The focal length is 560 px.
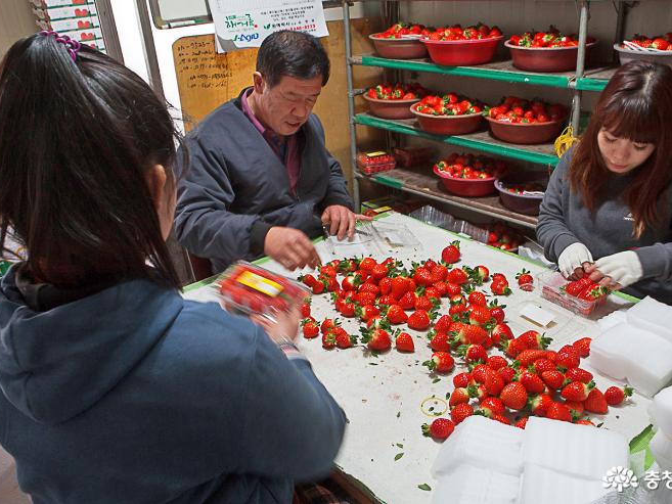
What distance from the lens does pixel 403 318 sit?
1761 millimetres

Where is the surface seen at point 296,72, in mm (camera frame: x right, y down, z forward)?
(-144, -650, 2021)

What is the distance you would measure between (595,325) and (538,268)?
393 millimetres

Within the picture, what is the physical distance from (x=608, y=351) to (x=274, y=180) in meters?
1.40

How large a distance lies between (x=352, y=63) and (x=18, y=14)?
2.08 meters

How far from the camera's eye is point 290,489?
101cm

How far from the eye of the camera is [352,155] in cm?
430

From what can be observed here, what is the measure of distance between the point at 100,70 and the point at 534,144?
2905 millimetres

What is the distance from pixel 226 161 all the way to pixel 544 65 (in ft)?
5.94

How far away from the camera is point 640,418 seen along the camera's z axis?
4.38 feet

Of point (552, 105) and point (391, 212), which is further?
point (552, 105)

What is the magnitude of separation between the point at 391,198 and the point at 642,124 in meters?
2.77

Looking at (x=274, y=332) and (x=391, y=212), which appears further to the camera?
(x=391, y=212)

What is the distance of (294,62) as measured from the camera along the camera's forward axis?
201cm

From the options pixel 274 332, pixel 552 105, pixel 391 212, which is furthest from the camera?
pixel 552 105

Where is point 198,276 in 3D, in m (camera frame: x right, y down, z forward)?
(-0.61, 0.11, 2.51)

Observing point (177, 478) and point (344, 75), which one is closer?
point (177, 478)

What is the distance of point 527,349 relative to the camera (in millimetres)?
1548

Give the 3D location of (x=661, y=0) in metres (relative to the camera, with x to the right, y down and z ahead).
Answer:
(1.69, -1.31, 2.87)

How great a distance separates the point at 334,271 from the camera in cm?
208

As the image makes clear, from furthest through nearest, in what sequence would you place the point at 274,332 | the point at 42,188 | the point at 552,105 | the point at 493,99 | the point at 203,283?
the point at 493,99 → the point at 552,105 → the point at 203,283 → the point at 274,332 → the point at 42,188

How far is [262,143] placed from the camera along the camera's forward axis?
2251mm

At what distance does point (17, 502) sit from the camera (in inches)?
91.5
